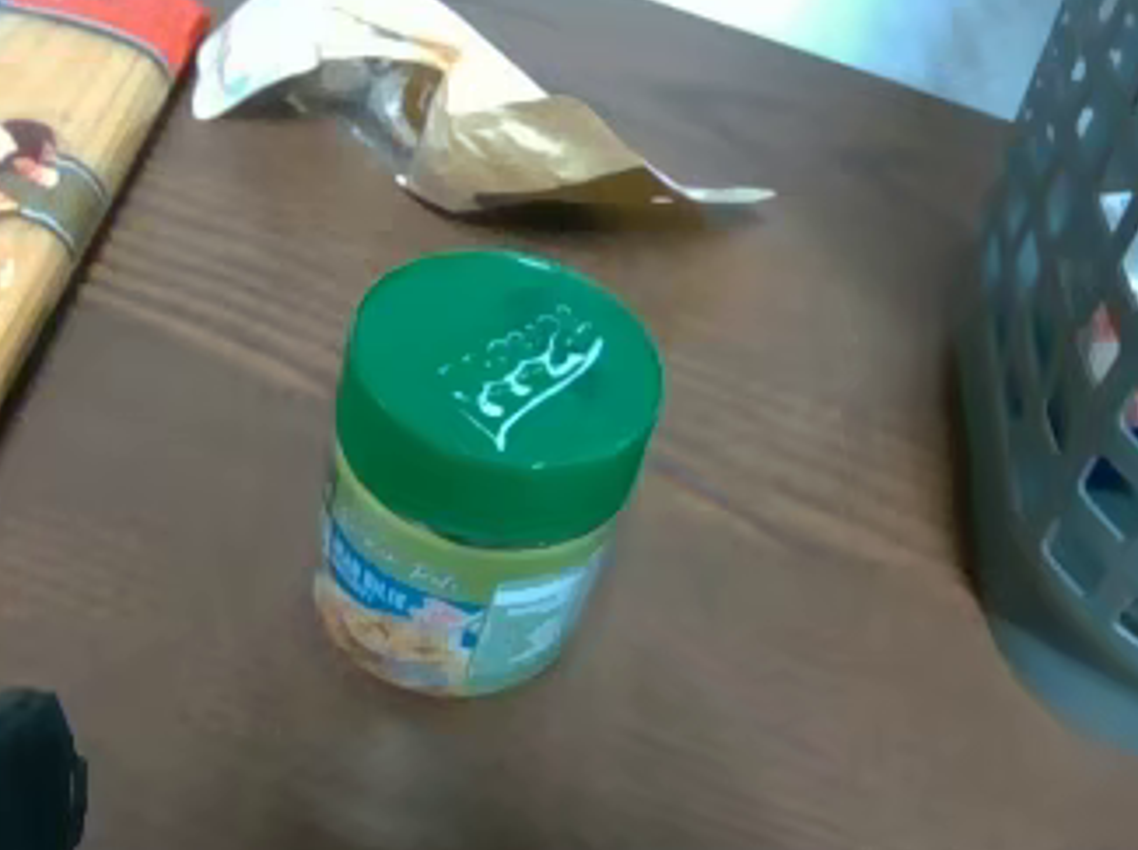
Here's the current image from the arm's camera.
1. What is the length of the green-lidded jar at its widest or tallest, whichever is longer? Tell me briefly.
It measures roughly 10.0 centimetres.
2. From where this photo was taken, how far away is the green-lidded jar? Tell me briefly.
Somewhere near 22.6 centimetres.
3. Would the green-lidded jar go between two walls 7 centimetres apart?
yes
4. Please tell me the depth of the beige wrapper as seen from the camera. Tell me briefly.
Maybe 40.6 centimetres.
